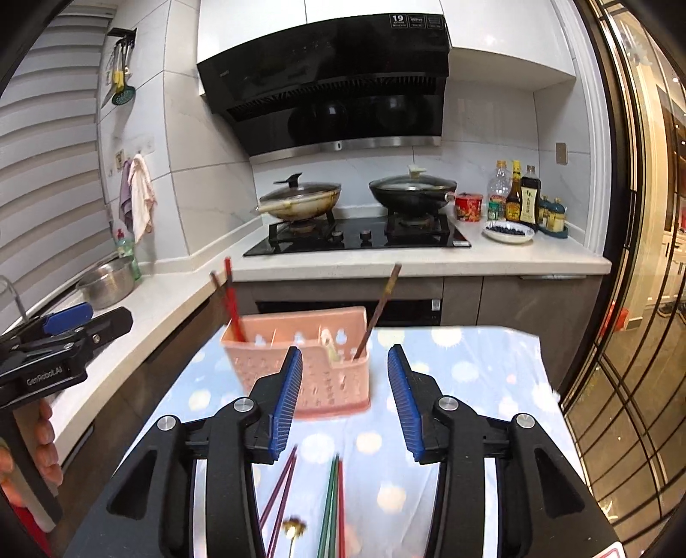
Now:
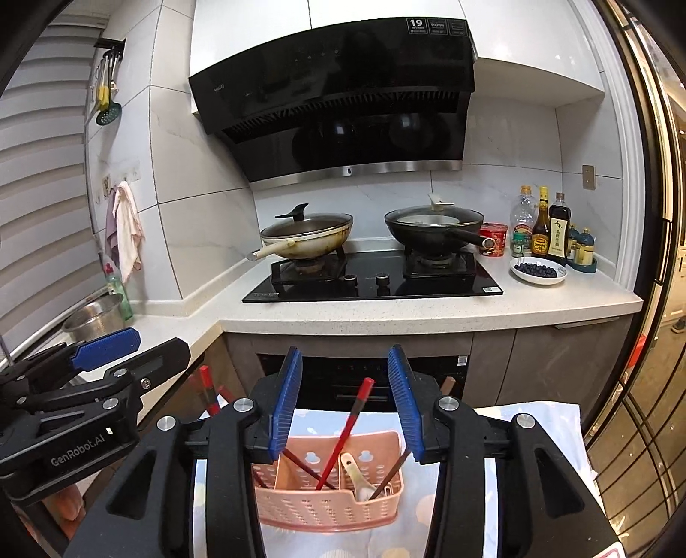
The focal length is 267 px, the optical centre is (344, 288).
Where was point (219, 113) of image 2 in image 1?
[222, 95]
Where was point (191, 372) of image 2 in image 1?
[196, 315]
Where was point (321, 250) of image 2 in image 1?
[312, 211]
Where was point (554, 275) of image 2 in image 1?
[522, 235]
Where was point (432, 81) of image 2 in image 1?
[411, 68]
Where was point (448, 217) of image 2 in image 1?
[425, 184]
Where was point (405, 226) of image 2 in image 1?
[386, 190]
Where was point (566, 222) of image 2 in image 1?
[536, 191]
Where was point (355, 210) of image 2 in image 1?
[343, 179]
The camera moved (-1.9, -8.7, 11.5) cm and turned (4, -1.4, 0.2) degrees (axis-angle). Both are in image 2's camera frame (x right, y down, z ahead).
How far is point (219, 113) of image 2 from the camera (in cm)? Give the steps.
Same point in image 1: (222, 95)
Lens distortion: too large to triangulate
Depth by eye ≈ 67.4 cm
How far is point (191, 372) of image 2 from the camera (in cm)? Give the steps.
Same point in image 1: (196, 315)
Lens distortion: too large to triangulate
Depth by eye ≈ 55.8 cm
